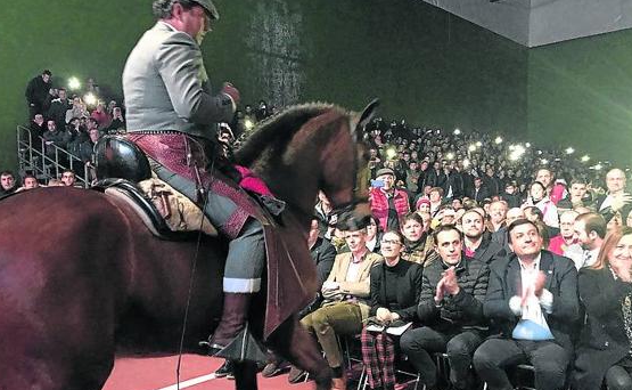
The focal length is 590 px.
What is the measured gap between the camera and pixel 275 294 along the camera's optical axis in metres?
2.45

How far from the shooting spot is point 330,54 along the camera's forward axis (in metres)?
14.0

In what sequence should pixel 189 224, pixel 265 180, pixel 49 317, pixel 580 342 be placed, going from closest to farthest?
1. pixel 49 317
2. pixel 189 224
3. pixel 265 180
4. pixel 580 342

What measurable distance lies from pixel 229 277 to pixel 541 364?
2003 millimetres

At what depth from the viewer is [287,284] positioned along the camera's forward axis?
252 centimetres

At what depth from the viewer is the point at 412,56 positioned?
16536mm

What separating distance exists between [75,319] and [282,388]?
2902mm

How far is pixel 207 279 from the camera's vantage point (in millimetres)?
2391

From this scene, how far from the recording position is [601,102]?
64.7 feet

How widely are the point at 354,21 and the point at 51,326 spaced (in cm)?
1365

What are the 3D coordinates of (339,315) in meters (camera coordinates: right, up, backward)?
(0.18, -0.90, -4.44)

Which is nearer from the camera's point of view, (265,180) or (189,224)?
(189,224)

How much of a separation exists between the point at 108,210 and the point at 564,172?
17.7 m

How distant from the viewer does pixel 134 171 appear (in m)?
2.34

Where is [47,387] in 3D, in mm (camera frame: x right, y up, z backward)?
(-871, -622, -1907)

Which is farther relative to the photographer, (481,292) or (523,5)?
(523,5)

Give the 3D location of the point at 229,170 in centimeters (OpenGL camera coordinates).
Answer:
(-38, 11, -262)

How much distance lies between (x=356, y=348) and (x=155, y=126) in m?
3.05

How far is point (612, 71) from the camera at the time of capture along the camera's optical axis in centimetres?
1959

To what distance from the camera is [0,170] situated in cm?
919

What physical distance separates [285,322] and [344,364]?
2298 millimetres

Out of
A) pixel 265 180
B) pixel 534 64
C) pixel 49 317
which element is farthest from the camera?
pixel 534 64
